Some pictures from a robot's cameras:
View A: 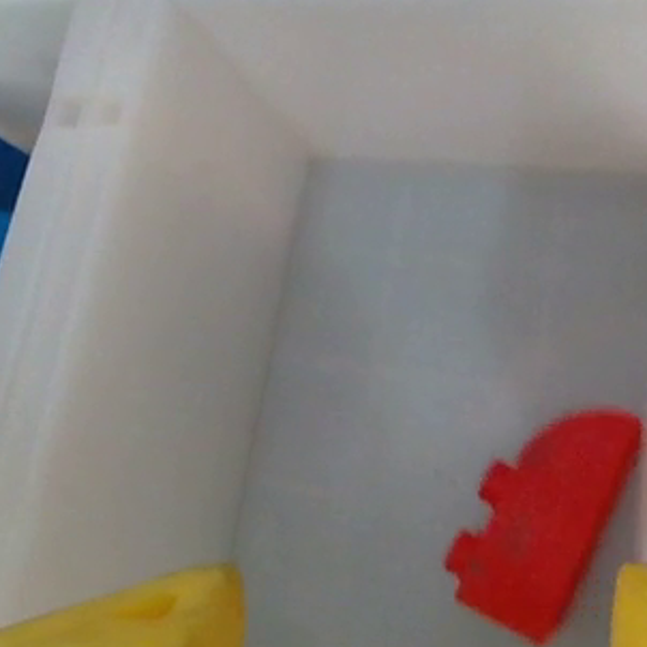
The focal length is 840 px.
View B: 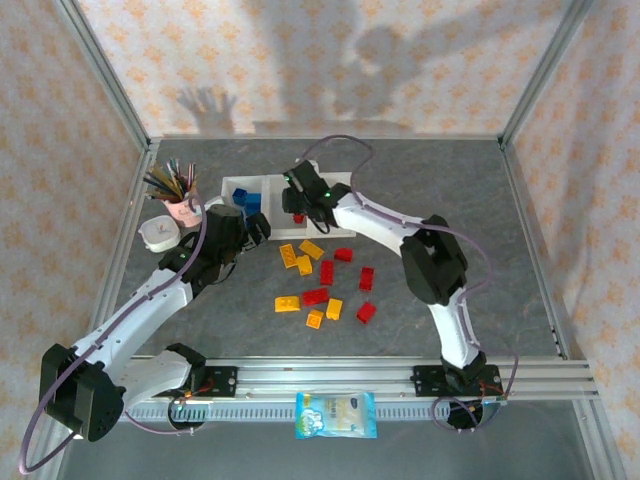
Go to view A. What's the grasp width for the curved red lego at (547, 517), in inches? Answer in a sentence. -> That'd be about 1.1in.
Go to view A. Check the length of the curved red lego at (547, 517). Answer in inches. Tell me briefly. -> 1.8in, roughly.
